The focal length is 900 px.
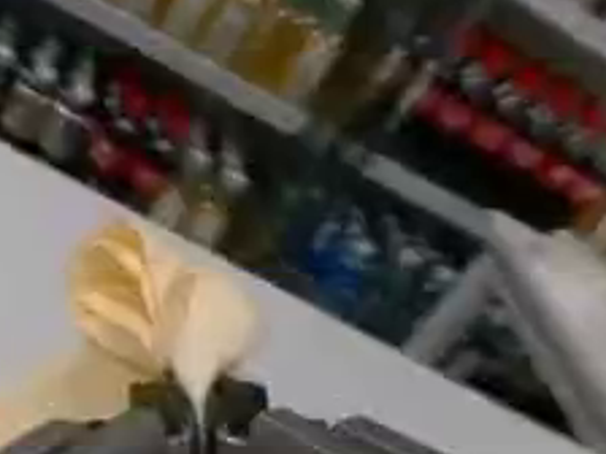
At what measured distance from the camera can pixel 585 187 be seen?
5.302 ft

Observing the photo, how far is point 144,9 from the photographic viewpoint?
1310 mm

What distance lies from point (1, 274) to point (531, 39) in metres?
1.445

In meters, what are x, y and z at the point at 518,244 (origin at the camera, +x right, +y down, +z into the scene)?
(0.285, 0.021, 1.302)

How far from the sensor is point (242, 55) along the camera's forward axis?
138.7cm

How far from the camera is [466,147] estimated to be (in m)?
1.562

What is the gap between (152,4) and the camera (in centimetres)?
130.9

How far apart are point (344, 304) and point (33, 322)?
1145 millimetres

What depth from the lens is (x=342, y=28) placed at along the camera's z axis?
1413 mm

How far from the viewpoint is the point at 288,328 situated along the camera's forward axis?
2.166 ft

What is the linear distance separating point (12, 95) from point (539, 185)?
905 millimetres

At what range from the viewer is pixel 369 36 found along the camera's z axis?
138.9 cm

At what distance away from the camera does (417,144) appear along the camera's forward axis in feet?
5.056

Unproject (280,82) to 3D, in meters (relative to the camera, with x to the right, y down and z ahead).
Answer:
(-0.040, -0.228, 1.411)

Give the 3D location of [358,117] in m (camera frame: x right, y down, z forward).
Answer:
(0.076, -0.164, 1.355)
